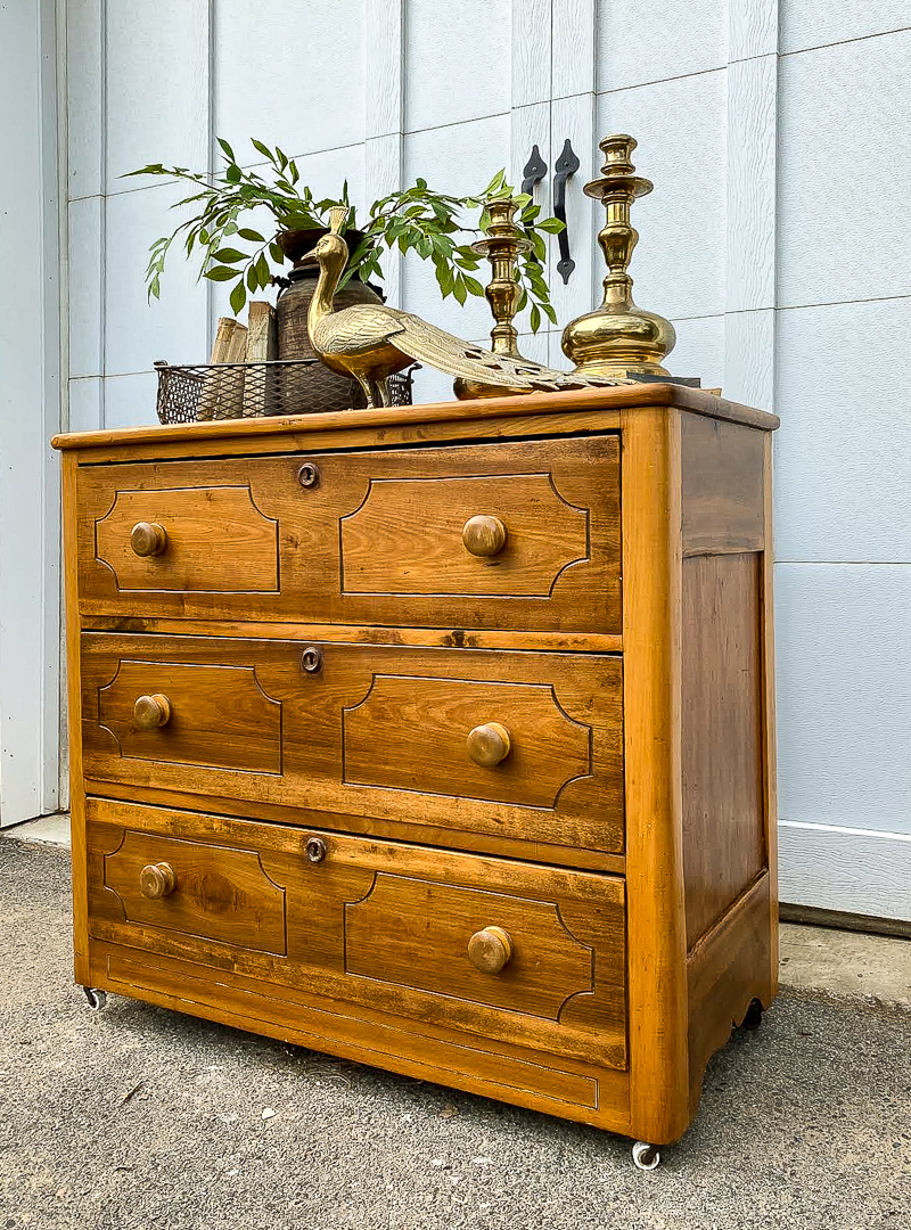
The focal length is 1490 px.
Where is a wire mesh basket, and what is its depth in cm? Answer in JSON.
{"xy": [253, 388], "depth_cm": 219.1}
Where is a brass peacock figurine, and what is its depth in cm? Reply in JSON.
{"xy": [407, 338], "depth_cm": 197.6}
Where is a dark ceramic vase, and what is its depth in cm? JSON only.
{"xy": [295, 333], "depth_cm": 221.4}
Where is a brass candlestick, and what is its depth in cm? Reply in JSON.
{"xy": [618, 313], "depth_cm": 209.3}
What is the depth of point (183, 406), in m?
2.250
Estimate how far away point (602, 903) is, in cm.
181.3
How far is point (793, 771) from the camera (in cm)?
256.7
